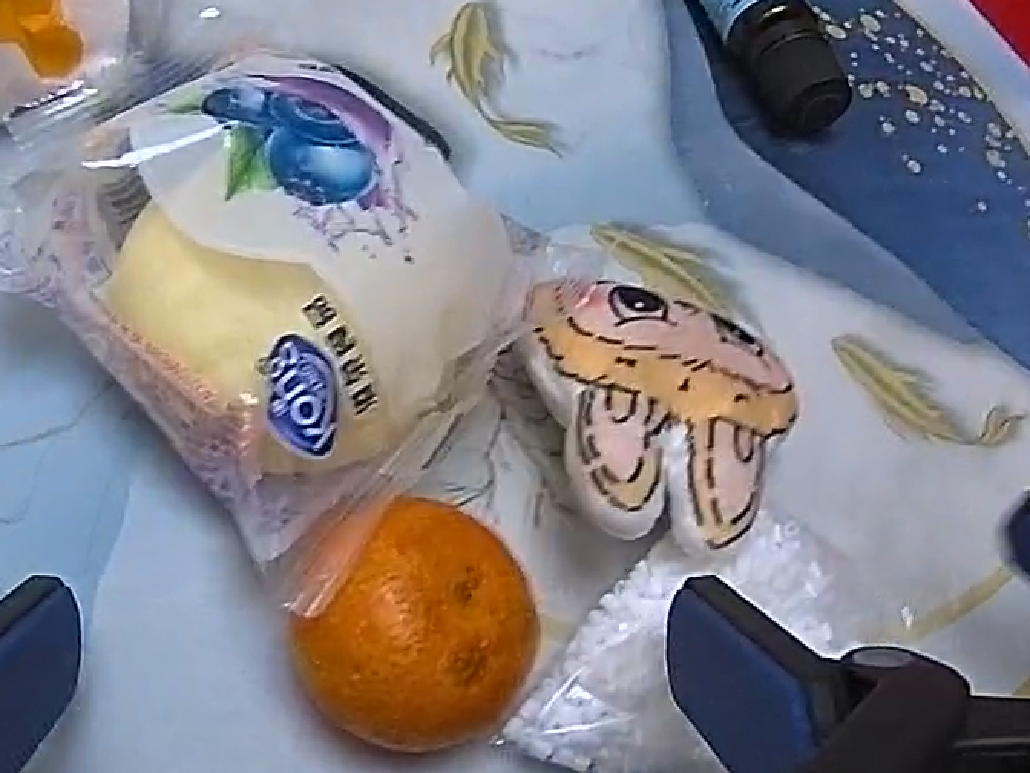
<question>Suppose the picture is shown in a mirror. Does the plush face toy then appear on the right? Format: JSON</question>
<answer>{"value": "no"}</answer>
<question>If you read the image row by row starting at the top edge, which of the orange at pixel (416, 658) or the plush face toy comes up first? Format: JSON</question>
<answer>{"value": "the plush face toy"}</answer>
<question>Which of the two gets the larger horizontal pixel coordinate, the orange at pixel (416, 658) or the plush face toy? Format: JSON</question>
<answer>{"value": "the plush face toy"}</answer>
